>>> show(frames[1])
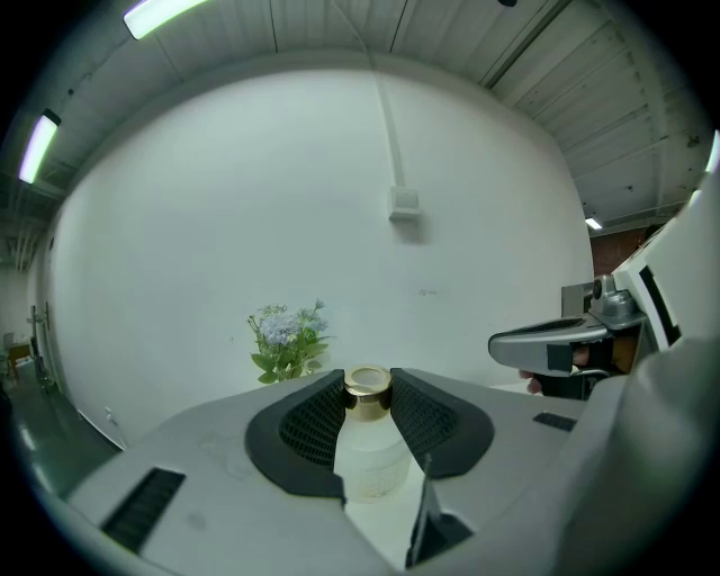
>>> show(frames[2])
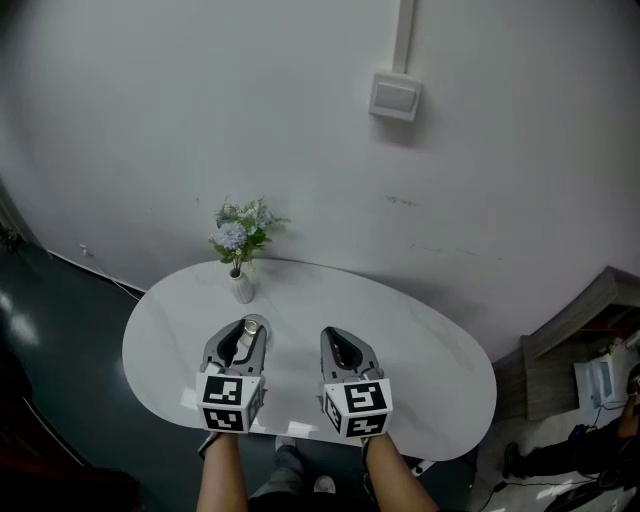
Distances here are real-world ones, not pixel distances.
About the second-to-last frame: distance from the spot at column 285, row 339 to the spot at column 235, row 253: 13in
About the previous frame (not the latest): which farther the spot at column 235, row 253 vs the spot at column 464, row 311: the spot at column 464, row 311
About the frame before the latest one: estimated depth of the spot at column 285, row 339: 10in
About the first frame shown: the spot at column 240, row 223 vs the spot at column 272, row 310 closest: the spot at column 272, row 310
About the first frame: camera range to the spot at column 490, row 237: 21in
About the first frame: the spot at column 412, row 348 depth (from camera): 18in
